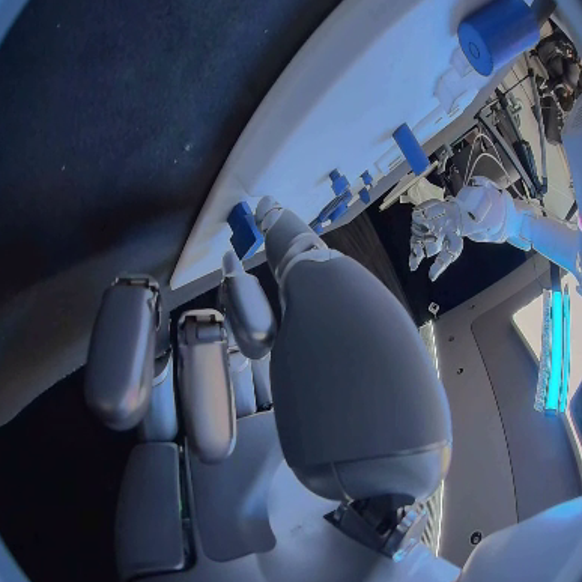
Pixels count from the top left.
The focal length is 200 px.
Report the depth value at point [460, 355]. Round it.
6 ft
Report the depth value at point [384, 227]. Round it.
9 ft
Report the depth value at point [460, 278]. Round it.
8 ft
Report the depth value at point [393, 238]. Round it.
8 ft
Is point [292, 140] in excess of 0.5 ft from the lens? Return a boolean.
false
How far is point [384, 227] to point [292, 140]? Round it.
10 ft
